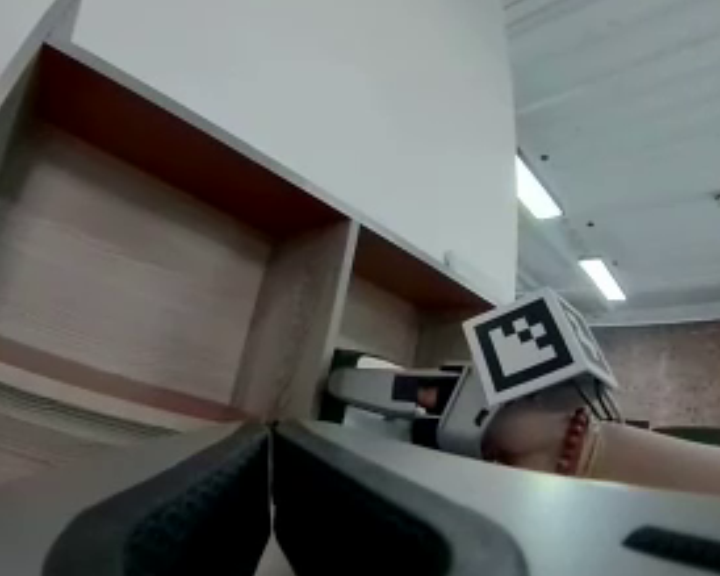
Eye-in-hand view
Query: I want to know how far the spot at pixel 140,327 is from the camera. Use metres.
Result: approximately 0.346 m
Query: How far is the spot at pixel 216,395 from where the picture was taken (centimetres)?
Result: approximately 40.2 cm
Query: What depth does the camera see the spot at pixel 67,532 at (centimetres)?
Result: approximately 5.0 cm
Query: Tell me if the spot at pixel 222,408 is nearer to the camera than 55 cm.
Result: yes
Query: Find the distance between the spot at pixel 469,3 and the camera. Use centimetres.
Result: approximately 101.5 cm
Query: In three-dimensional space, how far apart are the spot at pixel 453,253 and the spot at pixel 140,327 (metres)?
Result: approximately 0.565 m
